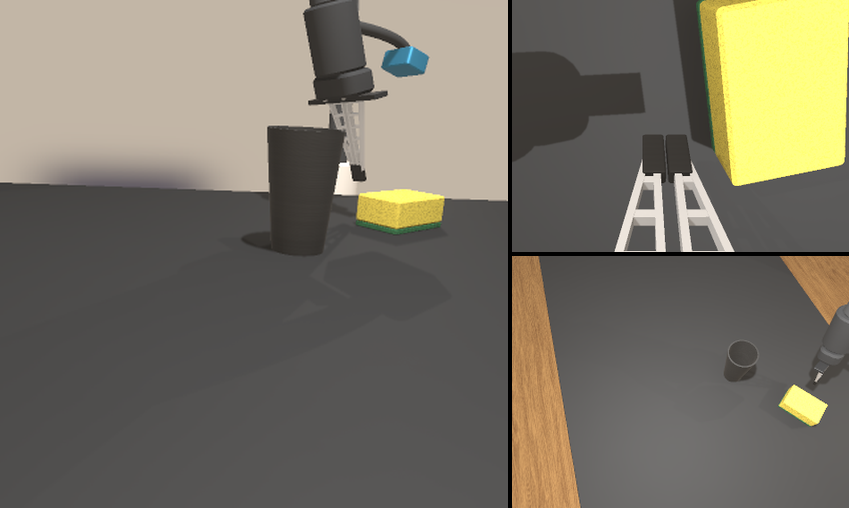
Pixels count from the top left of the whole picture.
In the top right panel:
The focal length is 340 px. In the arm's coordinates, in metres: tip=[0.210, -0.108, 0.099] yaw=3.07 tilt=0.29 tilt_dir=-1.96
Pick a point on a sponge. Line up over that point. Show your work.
Sponge: pixel (776, 78)
Spot straight below the gripper: (651, 100)
Offset right in the image: about 0.051 m
Offset up in the image: about 0.025 m
Image right, in the arm's axes = (cos(yaw), sin(yaw)) = (cos(3.07), sin(3.07)) = (-0.997, 0.072)
Image up, in the arm's axes = (-sin(yaw), cos(yaw)) = (-0.072, -0.997)
Move = offset right * image right + offset up * image up = 0.051 * (-0.997, 0.072) + 0.025 * (-0.072, -0.997) = (-0.053, -0.021) m
Goal = tip + move = (0.210, -0.108) + (-0.053, -0.021) = (0.157, -0.129) m
Length of the move = sqrt((-0.053)^2 + (-0.021)^2) = 0.057 m
Already lined up (within 0.02 m)? 0.057 >= 0.02, so no
